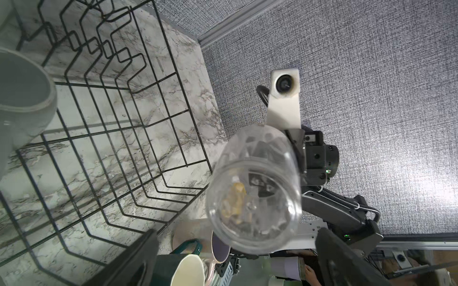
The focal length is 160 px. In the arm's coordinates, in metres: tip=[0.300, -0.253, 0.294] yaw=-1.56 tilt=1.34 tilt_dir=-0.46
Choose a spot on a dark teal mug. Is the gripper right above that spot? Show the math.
Dark teal mug: pixel (169, 276)
Spot straight below the gripper: (38, 248)
Gap right in the image: about 0.132 m
Gap up in the image: about -0.033 m
Image right, in the arm's axes = (cos(yaw), sin(yaw)) = (cos(-1.56), sin(-1.56)) = (0.011, -1.000)
Image up, in the arm's axes = (-sin(yaw), cos(yaw)) = (1.000, 0.011)
Move = gap right * image right + gap up * image up = 0.132 * (0.011, -1.000) + (-0.033) * (1.000, 0.011) = (-0.032, -0.132) m
Goal = tip + move = (0.300, -0.253) + (-0.032, -0.132) = (0.268, -0.385) m
Length of the move = sqrt((-0.032)^2 + (-0.132)^2) = 0.136 m
Lined up (within 0.02 m)? 0.136 >= 0.02, so no
